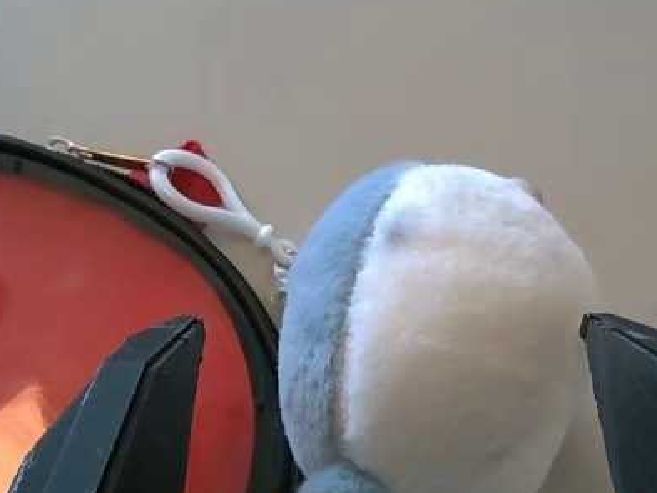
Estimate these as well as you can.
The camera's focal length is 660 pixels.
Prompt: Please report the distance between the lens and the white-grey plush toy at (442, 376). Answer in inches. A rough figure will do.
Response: 5 inches

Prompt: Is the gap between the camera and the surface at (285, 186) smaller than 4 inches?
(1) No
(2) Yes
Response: (1) No

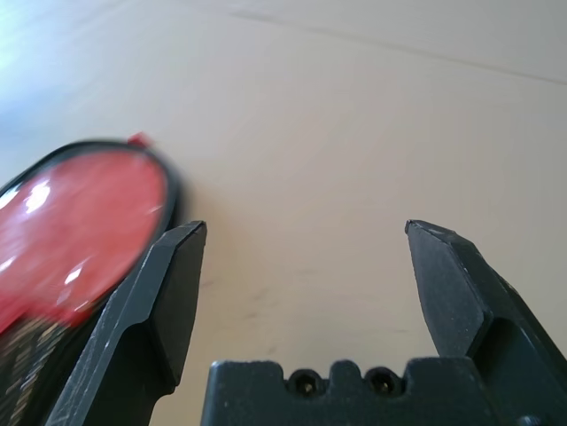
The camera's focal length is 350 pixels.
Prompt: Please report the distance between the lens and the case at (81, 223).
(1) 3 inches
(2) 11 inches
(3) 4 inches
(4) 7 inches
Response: (2) 11 inches

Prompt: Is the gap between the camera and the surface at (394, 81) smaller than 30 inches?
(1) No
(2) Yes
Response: (2) Yes

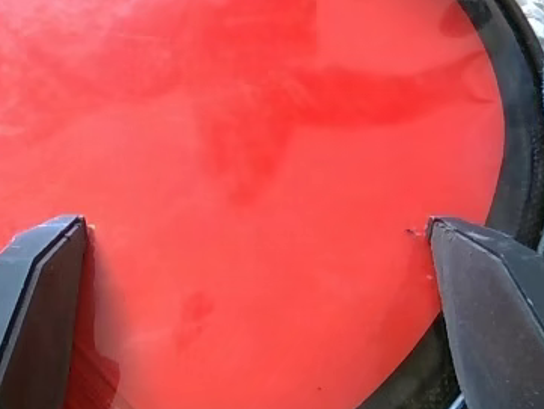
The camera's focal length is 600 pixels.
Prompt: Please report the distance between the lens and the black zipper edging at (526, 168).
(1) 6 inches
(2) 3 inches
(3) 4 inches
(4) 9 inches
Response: (1) 6 inches

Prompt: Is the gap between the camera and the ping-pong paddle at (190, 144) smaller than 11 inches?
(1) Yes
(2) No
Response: (1) Yes

